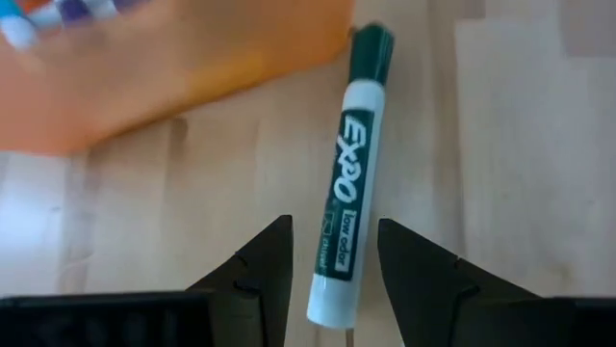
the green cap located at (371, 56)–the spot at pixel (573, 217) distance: 0.101 meters
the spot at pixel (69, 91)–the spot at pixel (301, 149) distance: 0.092 meters
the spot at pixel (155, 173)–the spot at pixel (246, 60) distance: 0.069 meters
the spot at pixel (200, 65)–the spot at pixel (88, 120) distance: 0.058 meters
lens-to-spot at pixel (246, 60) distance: 0.129 meters
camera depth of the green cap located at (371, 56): 0.128 meters
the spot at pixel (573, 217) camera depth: 0.119 meters
